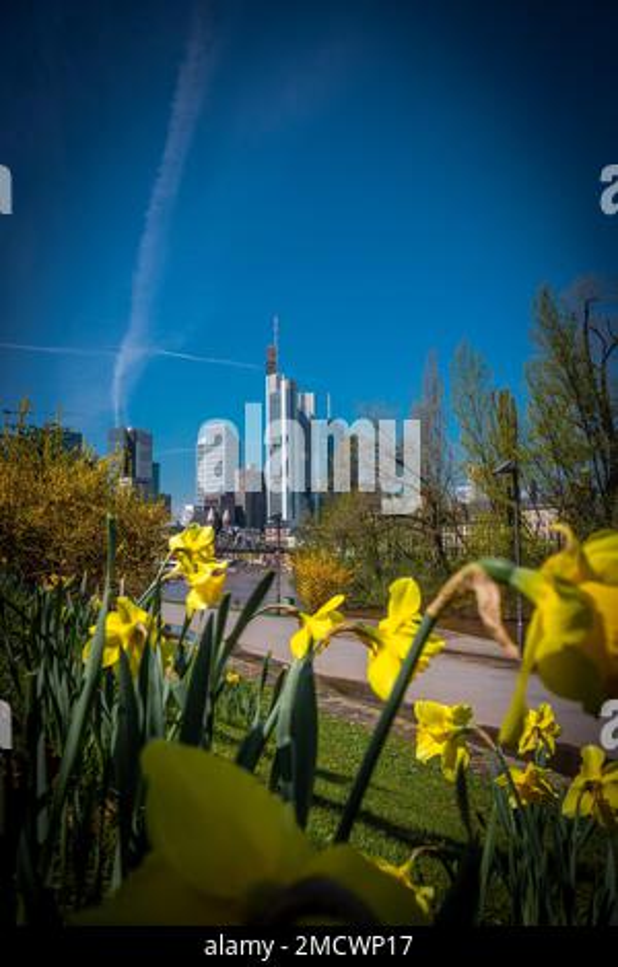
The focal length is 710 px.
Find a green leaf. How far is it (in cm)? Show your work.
Position in the image: (79, 714)
Edge pixels: (46, 883), (112, 517)
Apparent size = √((112 − 46)² + (883 − 517)²) = 372 px
Actual size ≈ 26.6 cm
Distance from the camera = focal length × actual size / apparent size = 710 × 26.6 / 372 = 50.8 cm
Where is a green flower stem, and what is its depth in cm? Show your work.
Position in the image: (384, 729)
Edge pixels: (336, 842), (429, 616)
Apparent size = √((429 − 336)² + (842 − 616)²) = 244 px
Actual size ≈ 14.8 cm
Distance from the camera = focal length × actual size / apparent size = 710 × 14.8 / 244 = 43.1 cm
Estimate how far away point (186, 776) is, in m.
0.36
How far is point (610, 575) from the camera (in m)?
0.40
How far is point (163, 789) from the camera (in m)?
0.36
